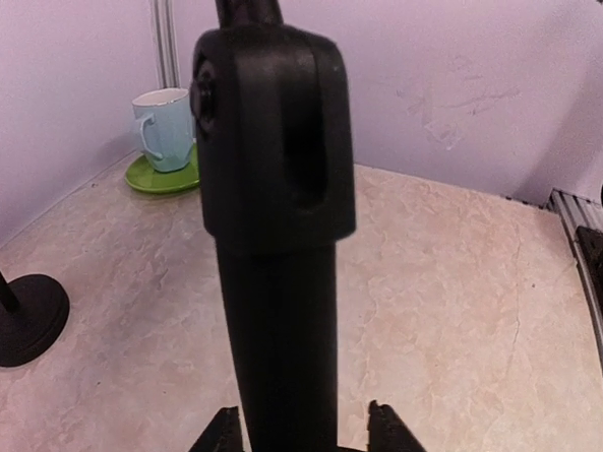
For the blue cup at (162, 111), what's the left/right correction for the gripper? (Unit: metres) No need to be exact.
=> 0.18 to the left
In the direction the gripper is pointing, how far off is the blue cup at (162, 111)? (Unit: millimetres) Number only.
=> 399
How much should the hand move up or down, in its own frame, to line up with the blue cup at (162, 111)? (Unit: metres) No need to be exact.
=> 0.06 up
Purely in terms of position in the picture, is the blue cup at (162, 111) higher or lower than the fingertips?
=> higher
